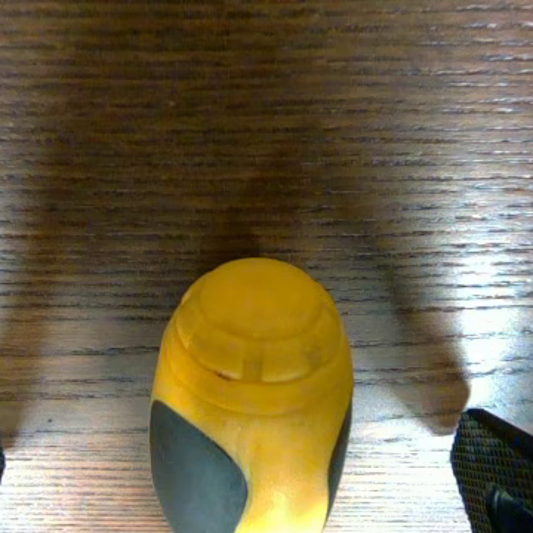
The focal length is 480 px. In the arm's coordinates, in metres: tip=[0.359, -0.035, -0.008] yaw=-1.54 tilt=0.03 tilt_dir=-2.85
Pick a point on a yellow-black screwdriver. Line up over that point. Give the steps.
Yellow-black screwdriver: pixel (253, 384)
Where the gripper would land: (226, 427)
Gap right in the image ≈ 0.003 m
Gap up in the image ≈ 0.036 m
Image right, in the arm's axes = (cos(yaw), sin(yaw)) = (cos(-1.54), sin(-1.54)) = (0.031, -1.000)
Image up, in the arm's axes = (-sin(yaw), cos(yaw)) = (1.000, 0.031)
Move = gap right × image right + gap up × image up = 0.003 × (0.031, -1.000) + 0.036 × (1.000, 0.031) = (0.036, -0.002) m
Target = tip + move = (0.359, -0.035) + (0.036, -0.002) = (0.395, -0.037) m
Length of the move = √(0.036² + (-0.002)²) = 0.036 m
Lined up before the move (within 0.02 m)? 0.036 ≥ 0.02, so no
